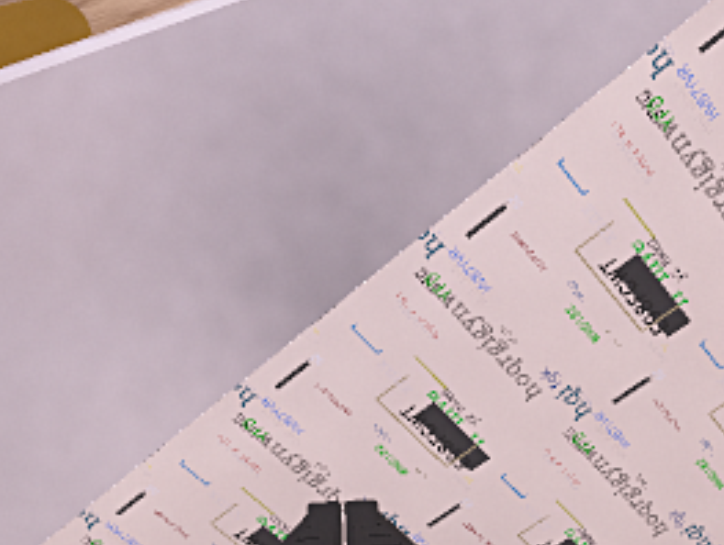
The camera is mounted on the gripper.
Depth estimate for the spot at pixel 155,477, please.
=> 7.8 inches
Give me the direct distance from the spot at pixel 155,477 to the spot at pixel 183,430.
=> 0.7 inches
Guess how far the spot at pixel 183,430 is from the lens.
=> 7.6 inches
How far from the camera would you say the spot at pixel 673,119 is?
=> 6.6 inches
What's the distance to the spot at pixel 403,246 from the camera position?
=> 6.9 inches
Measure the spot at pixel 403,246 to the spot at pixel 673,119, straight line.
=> 2.4 inches
